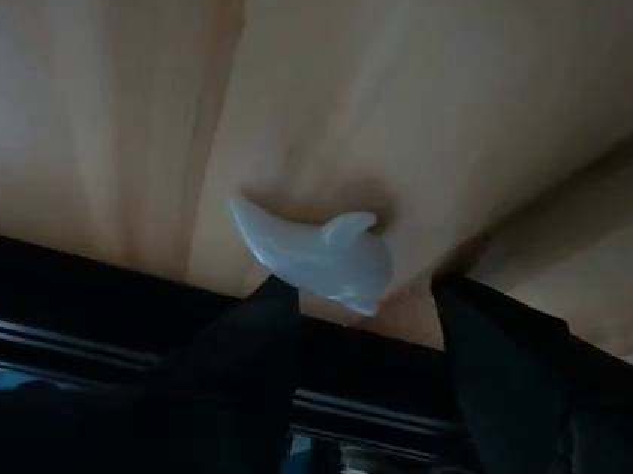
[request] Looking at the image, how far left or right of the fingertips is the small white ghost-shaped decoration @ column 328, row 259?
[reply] Left: 1.2 cm.
